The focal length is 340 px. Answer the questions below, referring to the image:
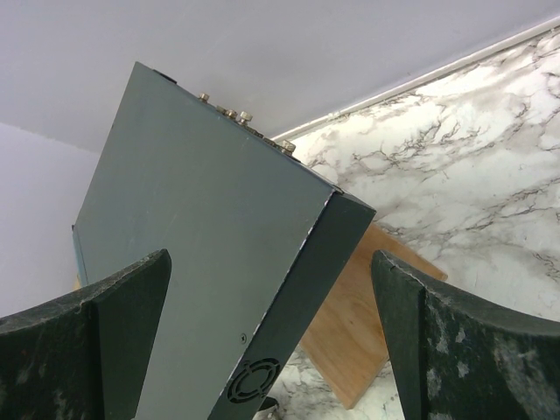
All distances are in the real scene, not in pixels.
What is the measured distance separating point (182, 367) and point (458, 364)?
0.20 meters

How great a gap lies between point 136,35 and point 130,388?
0.57m

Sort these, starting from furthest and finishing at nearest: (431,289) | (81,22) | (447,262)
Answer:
(81,22), (447,262), (431,289)

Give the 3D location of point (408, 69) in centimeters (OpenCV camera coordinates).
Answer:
(19.8, -22.6, 53.7)

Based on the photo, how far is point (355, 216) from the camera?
0.618 ft

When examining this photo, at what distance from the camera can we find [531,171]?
385 mm

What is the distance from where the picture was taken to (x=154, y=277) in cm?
13.2

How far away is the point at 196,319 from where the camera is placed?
233 mm

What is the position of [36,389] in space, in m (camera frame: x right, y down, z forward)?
(-0.051, 0.036, 0.070)

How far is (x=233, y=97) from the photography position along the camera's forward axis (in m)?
0.66

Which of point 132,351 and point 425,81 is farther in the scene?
point 425,81

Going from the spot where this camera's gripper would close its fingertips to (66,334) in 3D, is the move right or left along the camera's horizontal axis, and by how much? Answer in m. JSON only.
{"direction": "left", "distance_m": 0.045}

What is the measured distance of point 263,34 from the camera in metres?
0.51

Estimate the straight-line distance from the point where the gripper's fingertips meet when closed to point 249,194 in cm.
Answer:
7.6

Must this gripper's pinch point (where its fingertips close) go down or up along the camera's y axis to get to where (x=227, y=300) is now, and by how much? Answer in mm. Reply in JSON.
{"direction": "down", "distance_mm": 35}

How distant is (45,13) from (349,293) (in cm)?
61.8

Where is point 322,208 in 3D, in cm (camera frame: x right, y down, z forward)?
(2.0, -0.2, 17.0)

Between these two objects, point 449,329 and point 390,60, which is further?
point 390,60

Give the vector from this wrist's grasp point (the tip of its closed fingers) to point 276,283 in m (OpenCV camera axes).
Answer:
(0.003, 0.018, 0.034)

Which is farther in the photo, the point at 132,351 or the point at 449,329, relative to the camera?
the point at 132,351

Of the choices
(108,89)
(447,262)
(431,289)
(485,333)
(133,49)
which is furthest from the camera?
(108,89)

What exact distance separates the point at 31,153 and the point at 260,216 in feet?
2.95

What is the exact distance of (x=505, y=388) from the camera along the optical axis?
6.1 cm

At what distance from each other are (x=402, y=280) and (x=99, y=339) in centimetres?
9.1

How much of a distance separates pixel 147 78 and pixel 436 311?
44.2cm

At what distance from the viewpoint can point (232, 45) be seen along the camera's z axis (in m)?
0.54

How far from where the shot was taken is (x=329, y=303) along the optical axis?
520 mm
